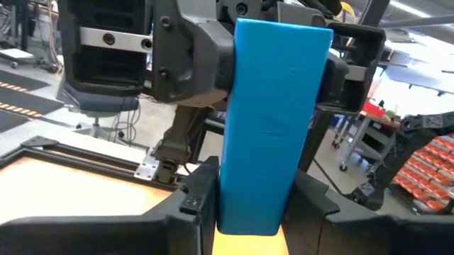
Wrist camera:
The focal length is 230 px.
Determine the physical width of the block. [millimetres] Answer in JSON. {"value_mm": 27}
